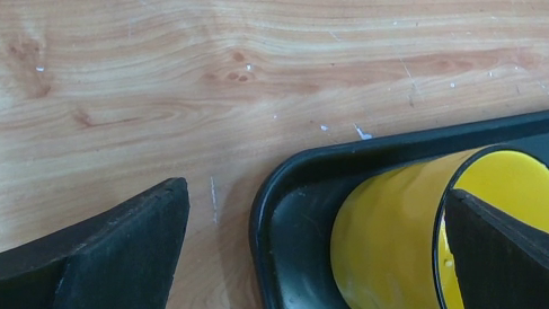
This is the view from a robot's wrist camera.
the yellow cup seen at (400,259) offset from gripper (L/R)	3.3 centimeters to the right
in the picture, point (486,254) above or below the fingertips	below
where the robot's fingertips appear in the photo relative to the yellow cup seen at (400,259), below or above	above
